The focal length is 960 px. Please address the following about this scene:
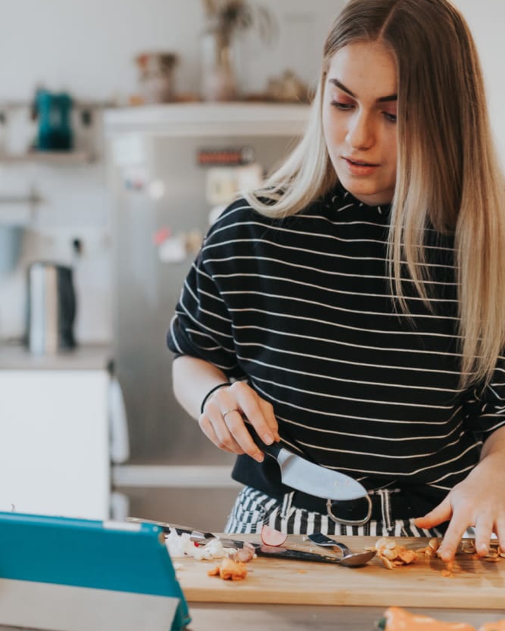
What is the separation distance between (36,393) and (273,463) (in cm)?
180

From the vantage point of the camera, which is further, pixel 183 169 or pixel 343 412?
pixel 183 169

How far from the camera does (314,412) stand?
129 cm

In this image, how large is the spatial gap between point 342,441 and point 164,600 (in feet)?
1.45

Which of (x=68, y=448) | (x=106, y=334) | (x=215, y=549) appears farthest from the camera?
(x=106, y=334)

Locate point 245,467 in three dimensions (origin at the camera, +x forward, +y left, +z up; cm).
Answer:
(135, 1, -21)

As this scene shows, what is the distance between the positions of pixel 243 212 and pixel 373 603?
0.61 meters

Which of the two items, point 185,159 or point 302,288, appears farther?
point 185,159

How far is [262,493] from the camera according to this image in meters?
1.34

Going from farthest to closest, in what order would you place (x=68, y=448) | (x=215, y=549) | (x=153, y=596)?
(x=68, y=448)
(x=215, y=549)
(x=153, y=596)

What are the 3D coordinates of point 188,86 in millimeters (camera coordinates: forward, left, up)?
(3554, 238, 855)

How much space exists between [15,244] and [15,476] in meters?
0.93

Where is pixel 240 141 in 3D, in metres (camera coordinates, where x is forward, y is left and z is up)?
(3.08, 0.04, 0.56)

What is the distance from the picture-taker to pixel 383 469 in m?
1.27

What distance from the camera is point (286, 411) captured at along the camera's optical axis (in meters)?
1.31

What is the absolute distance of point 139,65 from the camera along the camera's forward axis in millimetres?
3303

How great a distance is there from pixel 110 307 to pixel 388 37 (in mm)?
2540

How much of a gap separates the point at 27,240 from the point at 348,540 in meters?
2.66

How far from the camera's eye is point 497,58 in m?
2.83

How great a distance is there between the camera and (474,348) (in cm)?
125

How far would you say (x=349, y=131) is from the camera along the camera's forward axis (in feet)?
3.99

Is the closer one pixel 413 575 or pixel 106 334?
pixel 413 575

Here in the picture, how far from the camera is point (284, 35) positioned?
3.53 meters
